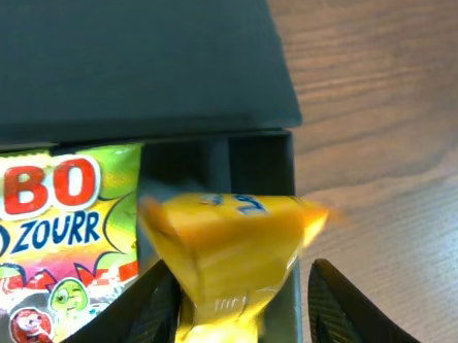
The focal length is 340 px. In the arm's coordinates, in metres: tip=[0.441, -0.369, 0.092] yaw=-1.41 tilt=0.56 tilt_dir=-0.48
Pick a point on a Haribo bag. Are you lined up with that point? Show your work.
Haribo bag: pixel (12, 219)
Where the gripper would land: (178, 215)
Error right in the image ≈ -0.075 m
Error up in the image ≈ 0.005 m
Image right, in the arm's axes = (cos(yaw), sin(yaw)) = (cos(-1.41), sin(-1.41)) = (0.160, -0.987)
Image up, in the arm's axes = (-sin(yaw), cos(yaw)) = (0.987, 0.160)
Move = error right · image right + error up · image up = -0.075 · (0.160, -0.987) + 0.005 · (0.987, 0.160) = (-0.007, 0.075) m
New position = tip + move = (0.441, -0.369) + (-0.007, 0.075) = (0.434, -0.294) m
Distance to move = √((-0.007)² + 0.075²) = 0.075 m
Lined up (within 0.02 m)? 0.075 ≥ 0.02, so no
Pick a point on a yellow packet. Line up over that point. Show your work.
Yellow packet: pixel (230, 245)
Where the gripper would land: (178, 215)
Error right in the image ≈ -0.007 m (measured parallel to the ground, though from here the point appears right of the landing spot)
Error up in the image ≈ 0.013 m (measured parallel to the ground, though from here the point appears below the landing spot)
Image right, in the arm's axes = (cos(yaw), sin(yaw)) = (cos(-1.41), sin(-1.41)) = (0.160, -0.987)
Image up, in the arm's axes = (-sin(yaw), cos(yaw)) = (0.987, 0.160)
Move = error right · image right + error up · image up = -0.007 · (0.160, -0.987) + 0.013 · (0.987, 0.160) = (0.012, 0.009) m
New position = tip + move = (0.441, -0.369) + (0.012, 0.009) = (0.453, -0.360) m
Distance to move = √(0.012² + 0.009²) = 0.015 m
Lined up already (within 0.02 m)? 0.015 < 0.02, so yes
